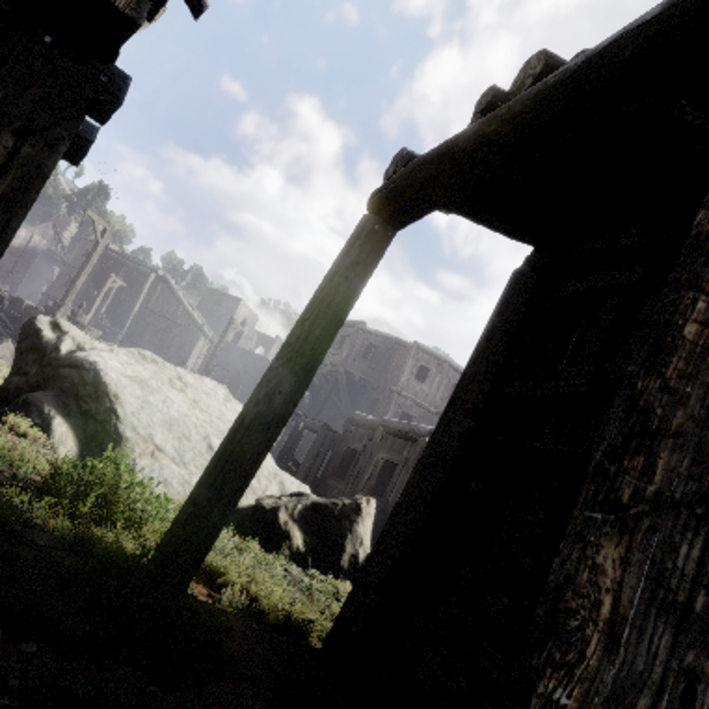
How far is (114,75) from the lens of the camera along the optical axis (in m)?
2.75

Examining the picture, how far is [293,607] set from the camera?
7.07 meters

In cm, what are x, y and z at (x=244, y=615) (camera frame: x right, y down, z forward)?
(-117, 260, 641)

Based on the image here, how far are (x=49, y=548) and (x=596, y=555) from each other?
16.4 ft

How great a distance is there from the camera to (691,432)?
177 cm

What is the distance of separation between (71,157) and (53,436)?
7.02 metres

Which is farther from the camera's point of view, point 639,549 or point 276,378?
point 276,378

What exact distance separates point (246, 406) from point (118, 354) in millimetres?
6623

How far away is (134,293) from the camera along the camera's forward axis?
4687 centimetres

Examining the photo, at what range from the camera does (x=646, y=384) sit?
1.88m

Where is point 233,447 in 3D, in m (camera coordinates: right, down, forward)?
(-1.22, 0.88, 5.92)

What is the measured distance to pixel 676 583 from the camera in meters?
1.68

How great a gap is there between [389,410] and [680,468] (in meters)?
30.6

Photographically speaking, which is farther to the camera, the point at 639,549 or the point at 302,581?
the point at 302,581

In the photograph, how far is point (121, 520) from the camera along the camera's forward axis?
20.7 feet

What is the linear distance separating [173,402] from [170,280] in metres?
38.5

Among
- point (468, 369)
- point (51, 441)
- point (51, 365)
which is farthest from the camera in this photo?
point (51, 365)

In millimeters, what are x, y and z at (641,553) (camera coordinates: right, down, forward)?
(716, 491, 1702)

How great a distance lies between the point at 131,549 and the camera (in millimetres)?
5941

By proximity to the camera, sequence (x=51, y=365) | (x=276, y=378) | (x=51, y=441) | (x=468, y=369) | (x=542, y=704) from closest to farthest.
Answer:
(x=542, y=704) → (x=276, y=378) → (x=468, y=369) → (x=51, y=441) → (x=51, y=365)

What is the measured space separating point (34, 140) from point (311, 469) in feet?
55.4

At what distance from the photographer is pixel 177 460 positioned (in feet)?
34.9
